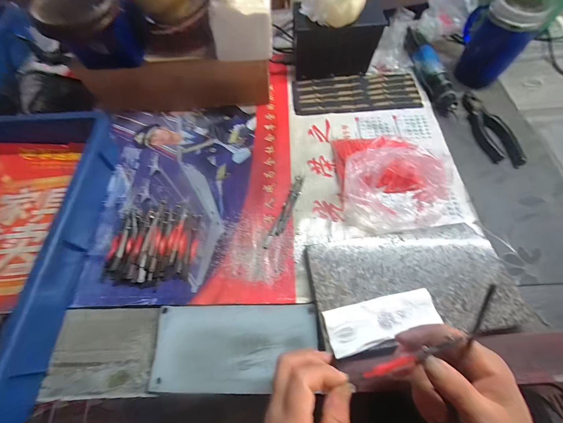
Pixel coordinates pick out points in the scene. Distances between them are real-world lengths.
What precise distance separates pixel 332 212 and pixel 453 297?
7.36 inches

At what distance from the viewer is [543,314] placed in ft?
1.017

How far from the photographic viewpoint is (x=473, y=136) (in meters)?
0.446

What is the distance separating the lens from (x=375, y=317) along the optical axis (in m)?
0.294

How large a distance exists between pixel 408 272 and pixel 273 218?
19.8 centimetres

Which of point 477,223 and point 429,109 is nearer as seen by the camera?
point 477,223

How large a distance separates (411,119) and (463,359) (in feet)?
1.333

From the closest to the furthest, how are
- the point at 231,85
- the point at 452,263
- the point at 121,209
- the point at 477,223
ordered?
1. the point at 452,263
2. the point at 477,223
3. the point at 121,209
4. the point at 231,85

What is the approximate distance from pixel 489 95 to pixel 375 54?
0.244 metres

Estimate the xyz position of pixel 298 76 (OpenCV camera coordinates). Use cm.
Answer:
(3.5, -28.4, 52.6)

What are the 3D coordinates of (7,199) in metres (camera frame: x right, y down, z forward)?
(-0.453, -0.020, 0.412)

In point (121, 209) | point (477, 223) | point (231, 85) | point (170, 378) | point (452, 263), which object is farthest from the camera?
point (231, 85)

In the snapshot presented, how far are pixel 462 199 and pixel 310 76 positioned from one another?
1.221ft

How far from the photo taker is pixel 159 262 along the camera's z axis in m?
0.349

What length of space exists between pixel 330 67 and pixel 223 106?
9.21 inches

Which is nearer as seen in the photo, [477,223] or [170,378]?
[170,378]

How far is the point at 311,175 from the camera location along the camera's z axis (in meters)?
0.423

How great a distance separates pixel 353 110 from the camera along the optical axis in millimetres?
482

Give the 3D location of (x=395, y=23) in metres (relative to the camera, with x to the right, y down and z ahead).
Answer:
(0.239, -0.393, 0.521)

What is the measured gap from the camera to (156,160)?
1.475ft

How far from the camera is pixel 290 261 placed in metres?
0.355

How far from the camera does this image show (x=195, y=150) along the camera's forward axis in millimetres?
457

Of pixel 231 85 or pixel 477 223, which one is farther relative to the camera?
pixel 231 85
